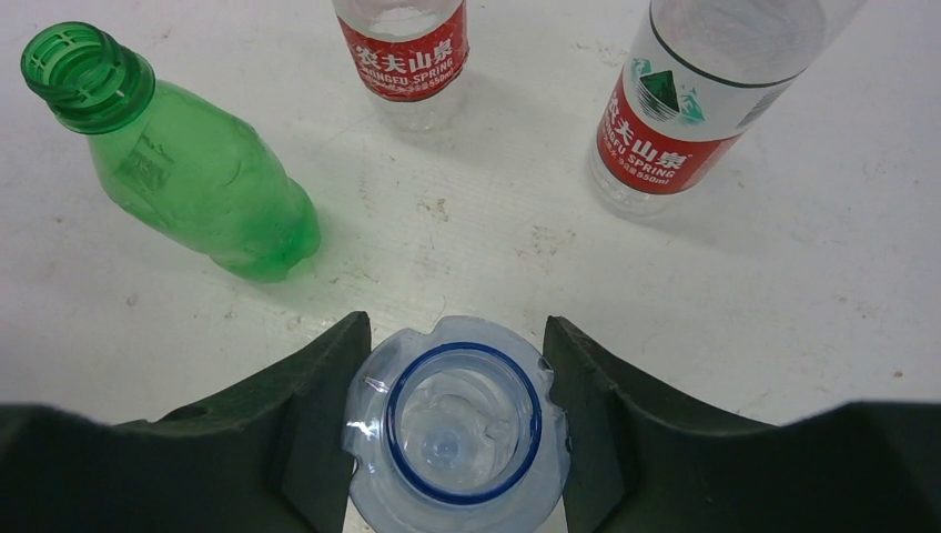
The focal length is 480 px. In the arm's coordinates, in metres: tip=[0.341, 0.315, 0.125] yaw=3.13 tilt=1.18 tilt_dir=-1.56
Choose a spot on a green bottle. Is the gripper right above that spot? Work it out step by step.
Green bottle: pixel (191, 172)
Where the gripper would land: (457, 324)
Error right in the picture ≈ -0.098 m
Error up in the picture ≈ 0.058 m
Picture right, in the arm's axes = (cos(yaw), sin(yaw)) = (cos(3.13), sin(3.13)) = (-1.000, 0.012)
Picture up, in the arm's axes = (-sin(yaw), cos(yaw)) = (-0.012, -1.000)
Move = error right × picture right + error up × picture up = -0.098 × (-1.000, 0.012) + 0.058 × (-0.012, -1.000) = (0.097, -0.059) m
New position = tip + move = (0.341, 0.315) + (0.097, -0.059) = (0.438, 0.256) m
Distance to move = √(0.097² + (-0.059)²) = 0.114 m
Lined up (within 0.02 m)? 0.114 ≥ 0.02, so no
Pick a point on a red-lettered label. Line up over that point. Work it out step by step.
Red-lettered label: pixel (406, 69)
Where the gripper would land: (457, 324)
Error right in the picture ≈ -0.030 m
Error up in the picture ≈ 0.141 m
Picture right, in the arm's axes = (cos(yaw), sin(yaw)) = (cos(3.13), sin(3.13)) = (-1.000, 0.012)
Picture up, in the arm's axes = (-sin(yaw), cos(yaw)) = (-0.012, -1.000)
Move = error right × picture right + error up × picture up = -0.030 × (-1.000, 0.012) + 0.141 × (-0.012, -1.000) = (0.028, -0.141) m
New position = tip + move = (0.341, 0.315) + (0.028, -0.141) = (0.369, 0.174) m
Distance to move = √(0.028² + (-0.141)²) = 0.144 m
Already lined up (within 0.02 m)? 0.144 ≥ 0.02, so no
